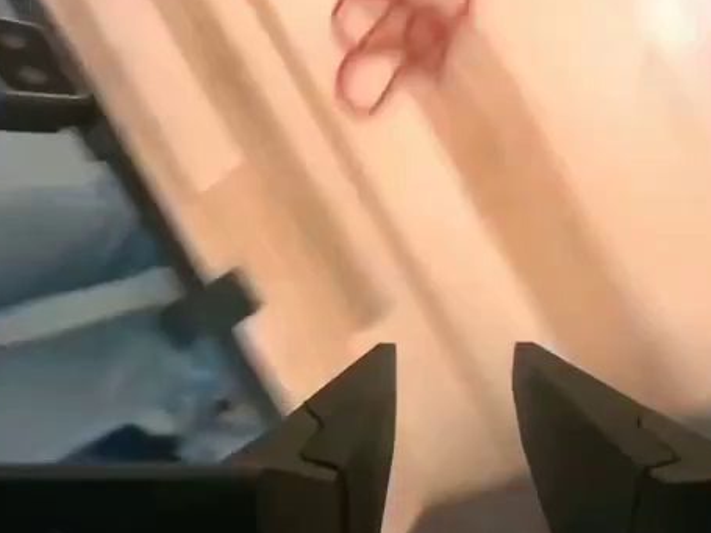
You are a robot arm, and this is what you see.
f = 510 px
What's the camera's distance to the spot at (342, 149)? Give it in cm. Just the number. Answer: 23.8
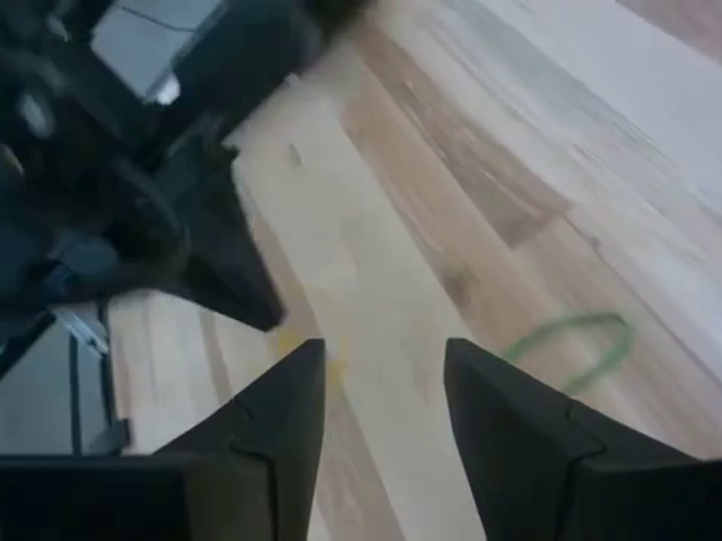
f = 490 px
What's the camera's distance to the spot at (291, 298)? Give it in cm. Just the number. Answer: 36.0
